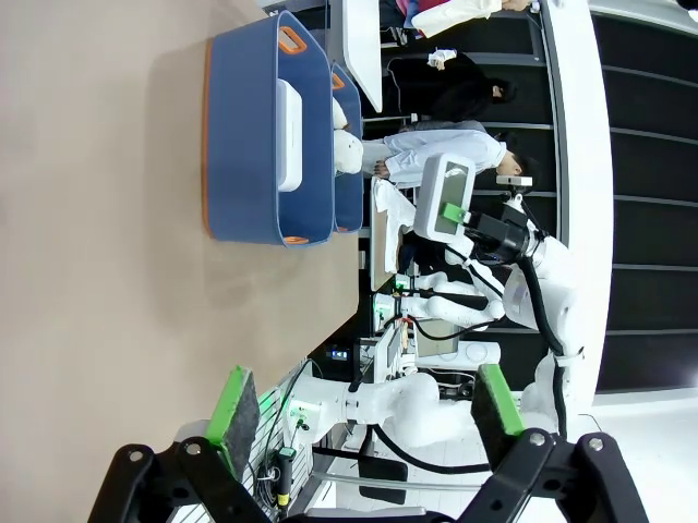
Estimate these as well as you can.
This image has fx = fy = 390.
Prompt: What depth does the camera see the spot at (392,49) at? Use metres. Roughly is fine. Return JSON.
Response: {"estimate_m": 4.5}

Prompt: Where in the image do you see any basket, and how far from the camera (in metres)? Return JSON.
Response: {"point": [256, 162], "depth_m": 0.4}

